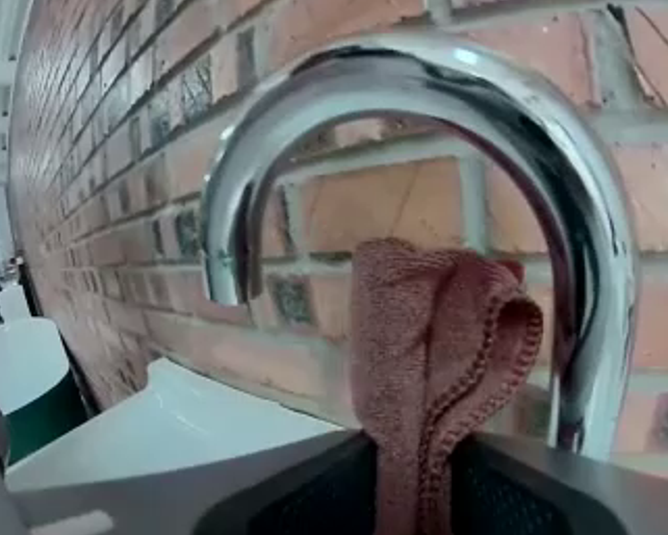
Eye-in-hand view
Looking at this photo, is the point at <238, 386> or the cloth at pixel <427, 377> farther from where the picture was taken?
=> The point at <238, 386>
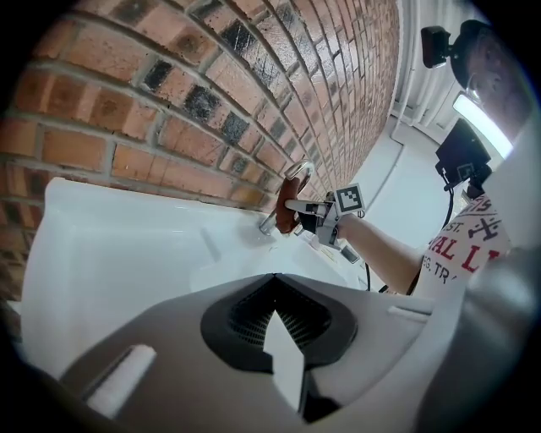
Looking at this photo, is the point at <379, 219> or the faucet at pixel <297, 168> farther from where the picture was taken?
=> The point at <379, 219>
